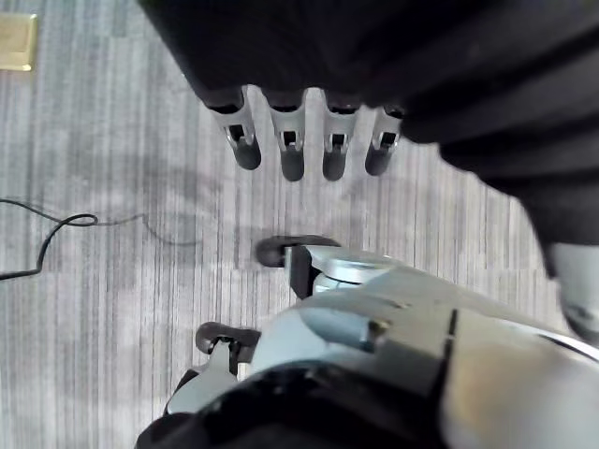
Q1. What's the distance from my viewpoint to pixel [75, 265]?
a: 57.8 cm
b: 118.7 cm
c: 28.1 cm
A1. a: 57.8 cm

Q2. Which is further into the scene, pixel [513, 259] or pixel [336, 111]?
a: pixel [513, 259]
b: pixel [336, 111]
A2. a: pixel [513, 259]

Q3. Where along the depth axis is pixel [433, 222], counting from the camera?
a: 65.0 cm
b: 33.3 cm
c: 127.0 cm
A3. a: 65.0 cm

Q4. depth from camera for pixel [42, 432]
a: 12.9 cm
b: 58.5 cm
c: 21.3 cm
d: 35.3 cm
A4. b: 58.5 cm

Q5. What's the camera's distance to pixel [24, 327]?
a: 96.6 cm
b: 57.0 cm
A5. b: 57.0 cm

